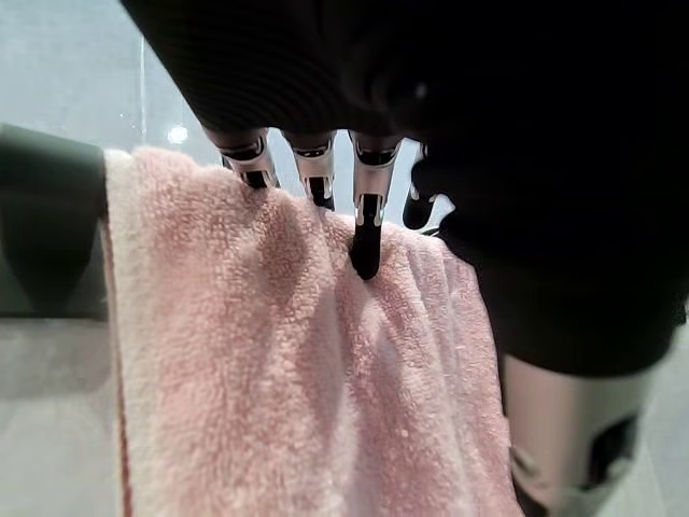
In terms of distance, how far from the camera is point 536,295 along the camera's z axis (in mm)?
61

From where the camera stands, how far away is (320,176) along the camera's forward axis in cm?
15.2

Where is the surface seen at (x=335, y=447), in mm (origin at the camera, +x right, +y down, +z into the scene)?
(-7, 79, 160)

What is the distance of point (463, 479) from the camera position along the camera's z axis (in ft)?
0.63

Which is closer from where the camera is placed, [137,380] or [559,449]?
[559,449]

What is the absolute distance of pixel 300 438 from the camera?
15.1 centimetres

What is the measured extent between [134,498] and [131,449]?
0.02 meters

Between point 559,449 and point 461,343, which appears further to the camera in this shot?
point 461,343

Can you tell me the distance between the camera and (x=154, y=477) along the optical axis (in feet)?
0.42

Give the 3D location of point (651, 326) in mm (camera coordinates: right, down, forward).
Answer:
(48, 7, 54)

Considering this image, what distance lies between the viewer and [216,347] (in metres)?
0.15

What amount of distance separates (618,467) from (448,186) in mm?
75

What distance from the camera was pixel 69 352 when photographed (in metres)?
0.18

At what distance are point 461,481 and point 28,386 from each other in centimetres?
22.5

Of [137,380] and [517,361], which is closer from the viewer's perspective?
[517,361]

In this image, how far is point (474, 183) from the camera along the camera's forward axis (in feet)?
0.20

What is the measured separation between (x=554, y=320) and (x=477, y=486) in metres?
0.18
